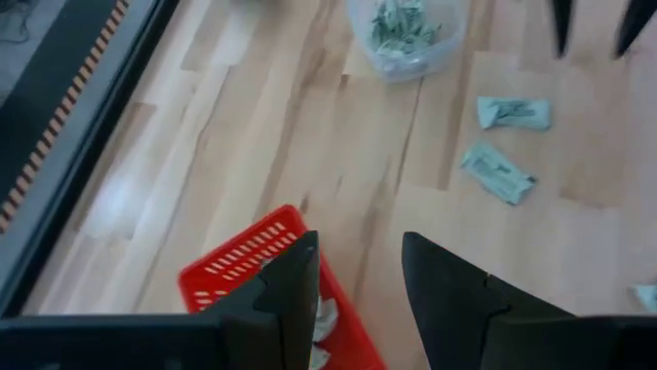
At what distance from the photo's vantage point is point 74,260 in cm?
36.4

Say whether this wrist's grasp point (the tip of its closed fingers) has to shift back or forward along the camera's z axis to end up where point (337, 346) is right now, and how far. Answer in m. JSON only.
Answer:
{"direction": "forward", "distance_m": 0.164}

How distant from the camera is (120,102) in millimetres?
418

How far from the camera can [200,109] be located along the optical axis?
1.295ft

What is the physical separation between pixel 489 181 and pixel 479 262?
0.071 m

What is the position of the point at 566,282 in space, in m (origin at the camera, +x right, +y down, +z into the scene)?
(0.182, 0.073, 0.255)

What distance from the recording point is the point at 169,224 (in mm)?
352

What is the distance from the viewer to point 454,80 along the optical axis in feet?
1.092

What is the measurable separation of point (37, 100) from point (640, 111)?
2.499 m

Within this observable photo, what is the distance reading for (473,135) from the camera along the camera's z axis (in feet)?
1.017

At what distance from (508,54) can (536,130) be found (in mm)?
86

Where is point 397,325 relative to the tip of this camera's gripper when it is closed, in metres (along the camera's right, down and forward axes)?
(0.044, 0.093, 0.162)

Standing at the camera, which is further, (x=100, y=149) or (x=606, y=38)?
(x=100, y=149)

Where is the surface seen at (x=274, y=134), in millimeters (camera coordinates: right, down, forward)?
(-61, -58, 360)

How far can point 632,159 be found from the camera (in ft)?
0.894

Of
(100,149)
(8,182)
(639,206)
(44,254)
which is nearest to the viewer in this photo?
(639,206)

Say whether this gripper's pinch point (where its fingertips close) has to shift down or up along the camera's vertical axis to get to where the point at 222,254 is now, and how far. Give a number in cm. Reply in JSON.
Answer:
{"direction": "down", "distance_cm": 3.5}

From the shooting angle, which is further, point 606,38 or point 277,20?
point 277,20

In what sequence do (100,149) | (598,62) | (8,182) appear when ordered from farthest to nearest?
(8,182) > (100,149) > (598,62)

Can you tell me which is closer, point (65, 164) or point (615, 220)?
point (615, 220)

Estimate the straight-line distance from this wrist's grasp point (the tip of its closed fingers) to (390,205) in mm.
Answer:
202

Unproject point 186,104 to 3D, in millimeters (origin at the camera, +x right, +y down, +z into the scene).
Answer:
(-176, -102, 402)

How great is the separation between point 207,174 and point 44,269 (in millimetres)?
215

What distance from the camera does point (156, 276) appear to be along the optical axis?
1.101 feet

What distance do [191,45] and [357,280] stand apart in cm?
36.7

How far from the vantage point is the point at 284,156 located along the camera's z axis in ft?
1.142

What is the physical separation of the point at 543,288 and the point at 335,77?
0.916 ft
